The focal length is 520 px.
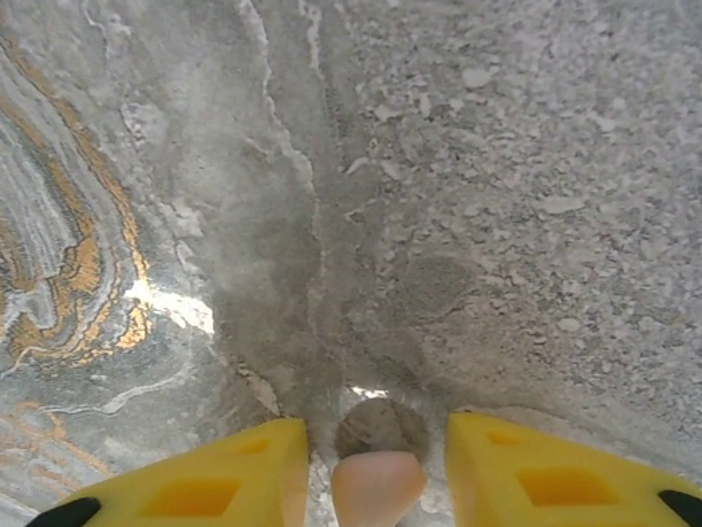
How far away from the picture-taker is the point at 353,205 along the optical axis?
0.080 meters

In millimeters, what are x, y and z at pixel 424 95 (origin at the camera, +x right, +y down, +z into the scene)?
(10, -24, 73)

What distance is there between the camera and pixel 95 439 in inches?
3.94

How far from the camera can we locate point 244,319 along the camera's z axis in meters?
0.088

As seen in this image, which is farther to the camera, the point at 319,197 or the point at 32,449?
the point at 32,449

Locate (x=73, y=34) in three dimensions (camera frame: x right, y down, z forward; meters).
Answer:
(-0.039, -0.032, 0.074)

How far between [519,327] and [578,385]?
0.051ft

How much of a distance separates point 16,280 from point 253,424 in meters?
0.047

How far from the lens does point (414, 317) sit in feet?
0.282

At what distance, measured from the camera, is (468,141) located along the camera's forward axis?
0.246ft

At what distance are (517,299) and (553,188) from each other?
0.74 inches

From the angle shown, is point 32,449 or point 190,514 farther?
point 32,449

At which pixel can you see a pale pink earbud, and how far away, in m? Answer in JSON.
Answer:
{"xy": [378, 492], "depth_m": 0.091}

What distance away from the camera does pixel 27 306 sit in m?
0.091

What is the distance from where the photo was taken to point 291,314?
87 mm

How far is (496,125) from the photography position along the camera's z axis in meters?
0.074

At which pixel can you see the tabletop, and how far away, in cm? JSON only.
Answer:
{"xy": [503, 160], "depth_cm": 7.6}

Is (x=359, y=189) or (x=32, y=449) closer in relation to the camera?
(x=359, y=189)
